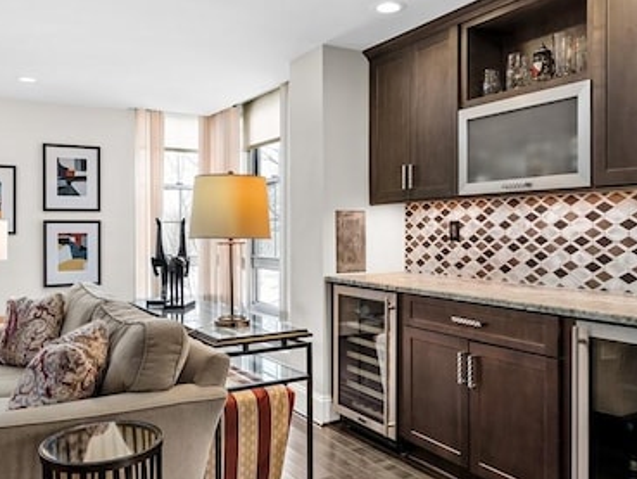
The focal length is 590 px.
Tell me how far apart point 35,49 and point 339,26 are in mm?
2038

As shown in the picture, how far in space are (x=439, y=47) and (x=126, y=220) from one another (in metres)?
3.66

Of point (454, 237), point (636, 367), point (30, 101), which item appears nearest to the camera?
point (636, 367)

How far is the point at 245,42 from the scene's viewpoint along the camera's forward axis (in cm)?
377

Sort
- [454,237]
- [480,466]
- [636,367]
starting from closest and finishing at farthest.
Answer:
[636,367] → [480,466] → [454,237]

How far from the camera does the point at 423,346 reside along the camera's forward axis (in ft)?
10.3

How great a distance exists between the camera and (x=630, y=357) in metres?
2.27

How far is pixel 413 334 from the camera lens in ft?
10.5

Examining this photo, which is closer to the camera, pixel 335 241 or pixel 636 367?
pixel 636 367

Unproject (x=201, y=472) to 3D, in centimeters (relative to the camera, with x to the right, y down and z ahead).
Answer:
(-44, 86, 216)

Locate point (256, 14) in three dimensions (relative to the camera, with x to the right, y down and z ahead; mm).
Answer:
(-356, -1273, 3283)

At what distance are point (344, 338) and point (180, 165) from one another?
10.7ft

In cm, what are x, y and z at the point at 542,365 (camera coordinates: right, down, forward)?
(93, 53, 251)

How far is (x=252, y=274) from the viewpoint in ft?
19.0

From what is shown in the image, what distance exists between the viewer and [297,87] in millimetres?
4147

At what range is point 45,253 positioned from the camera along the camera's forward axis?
5.42m

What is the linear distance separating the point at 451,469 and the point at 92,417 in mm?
1882

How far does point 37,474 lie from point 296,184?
2.70 metres

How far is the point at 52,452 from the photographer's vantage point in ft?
5.73

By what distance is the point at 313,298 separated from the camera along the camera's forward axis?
3.97 meters

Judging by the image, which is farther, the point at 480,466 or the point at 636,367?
the point at 480,466

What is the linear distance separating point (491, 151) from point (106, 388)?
7.34 ft

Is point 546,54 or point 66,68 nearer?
point 546,54
